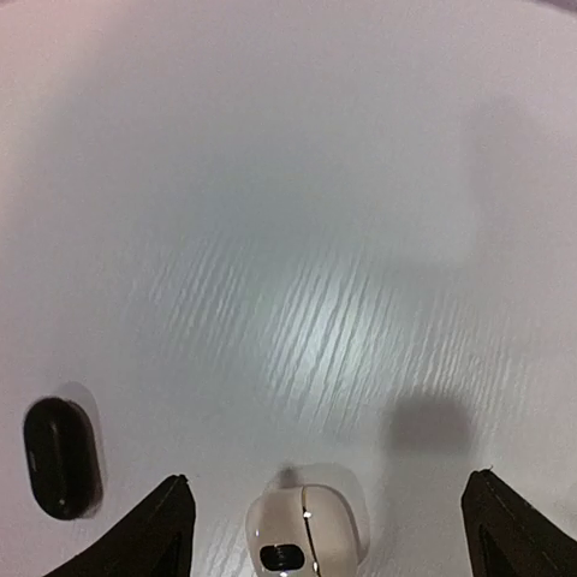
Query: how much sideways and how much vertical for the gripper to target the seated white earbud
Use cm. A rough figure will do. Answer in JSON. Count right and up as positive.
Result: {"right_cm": -1, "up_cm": -7}
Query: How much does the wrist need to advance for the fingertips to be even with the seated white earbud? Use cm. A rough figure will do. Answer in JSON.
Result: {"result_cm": 3}
